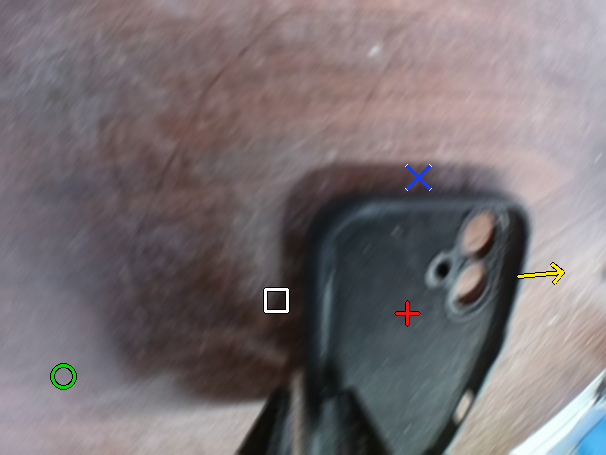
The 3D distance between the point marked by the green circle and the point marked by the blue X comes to 12.3cm.
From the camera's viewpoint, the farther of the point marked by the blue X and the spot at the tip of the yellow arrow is the spot at the tip of the yellow arrow.
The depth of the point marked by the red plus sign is 9.4cm.
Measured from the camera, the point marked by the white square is 8.4cm away.
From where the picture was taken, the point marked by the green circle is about 7.3cm away.
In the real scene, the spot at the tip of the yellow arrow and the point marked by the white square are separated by 14.2cm, point to point.
